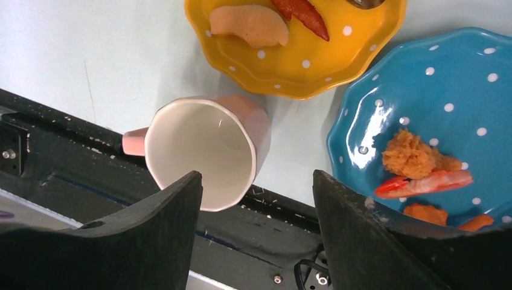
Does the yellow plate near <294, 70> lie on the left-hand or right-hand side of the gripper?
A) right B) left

A

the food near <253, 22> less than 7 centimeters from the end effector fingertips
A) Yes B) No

B

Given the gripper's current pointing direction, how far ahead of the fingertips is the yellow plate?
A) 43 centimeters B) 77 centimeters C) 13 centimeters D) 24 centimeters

C

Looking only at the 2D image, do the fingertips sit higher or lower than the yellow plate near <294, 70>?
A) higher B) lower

B

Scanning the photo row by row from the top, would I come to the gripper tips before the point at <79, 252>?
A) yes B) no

A

